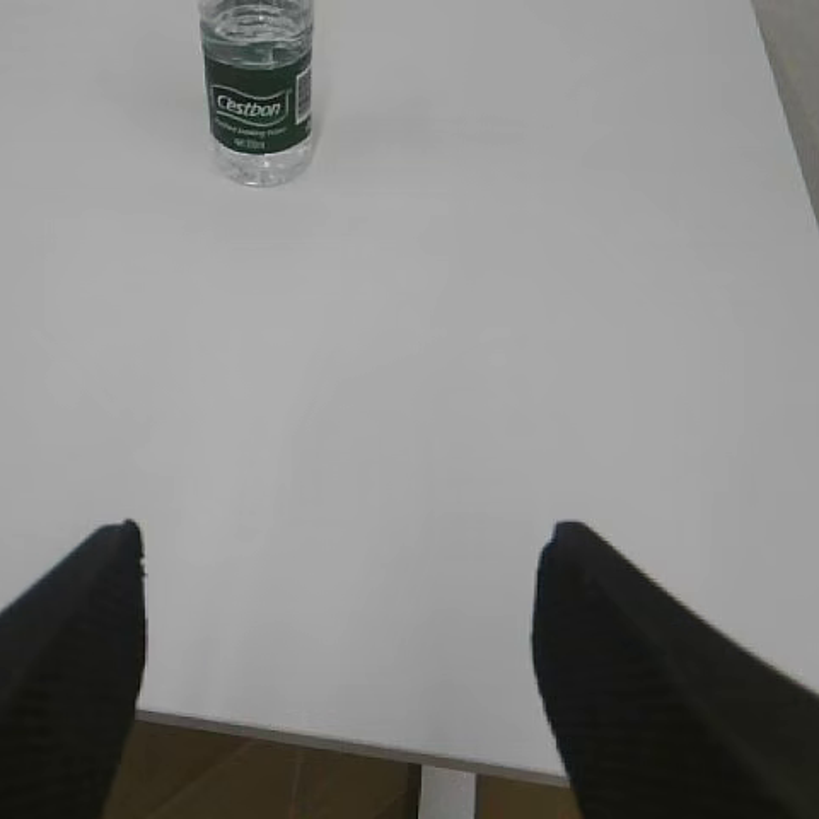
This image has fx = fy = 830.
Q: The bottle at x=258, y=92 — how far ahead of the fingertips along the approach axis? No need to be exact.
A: I'd say 37 centimeters.
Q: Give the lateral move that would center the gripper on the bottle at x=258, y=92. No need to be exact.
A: Around 3 centimeters left.
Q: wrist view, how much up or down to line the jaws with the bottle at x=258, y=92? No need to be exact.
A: 3 centimeters up.
